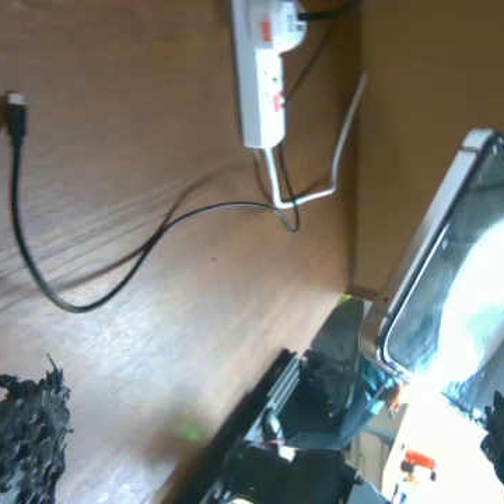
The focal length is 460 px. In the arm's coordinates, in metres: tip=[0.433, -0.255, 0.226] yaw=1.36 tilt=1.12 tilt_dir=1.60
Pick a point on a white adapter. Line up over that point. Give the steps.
White adapter: pixel (269, 28)
Spot straight below the gripper: left of the image
Error right in the image ≈ 0.335 m
Error up in the image ≈ 0.160 m
Image right, in the arm's axes = (cos(yaw), sin(yaw)) = (cos(1.36), sin(1.36)) = (0.209, 0.978)
Image up, in the arm's axes = (-sin(yaw), cos(yaw)) = (-0.978, 0.209)
Move = error right * image right + error up * image up = 0.335 * (0.209, 0.978) + 0.160 * (-0.978, 0.209) = (-0.086, 0.361) m
Goal = tip + move = (0.433, -0.255) + (-0.086, 0.361) = (0.347, 0.106) m
Length of the move = sqrt((-0.086)^2 + 0.361^2) = 0.371 m
Already lined up (within 0.02 m)? 0.371 >= 0.02, so no
